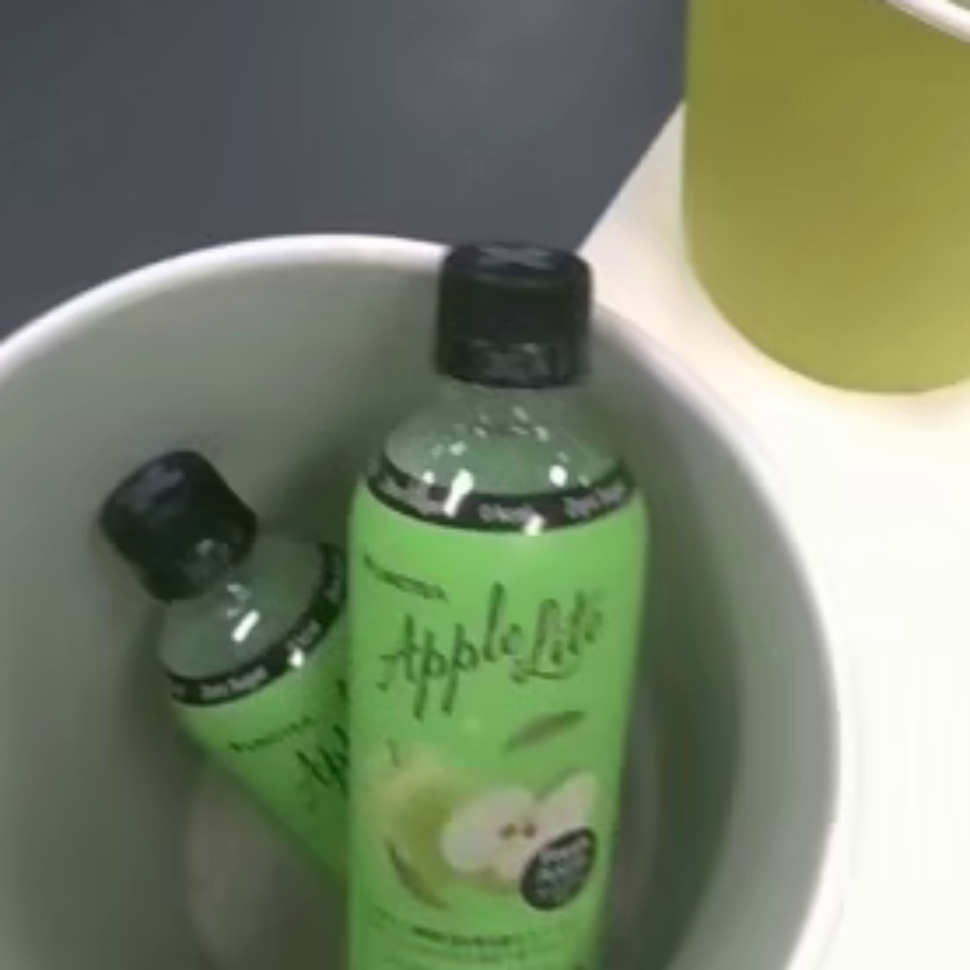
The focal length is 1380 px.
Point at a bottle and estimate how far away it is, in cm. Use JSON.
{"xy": [495, 579], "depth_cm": 26.8}
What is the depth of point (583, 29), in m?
1.448
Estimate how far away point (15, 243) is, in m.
1.361
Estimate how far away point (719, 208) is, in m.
0.478
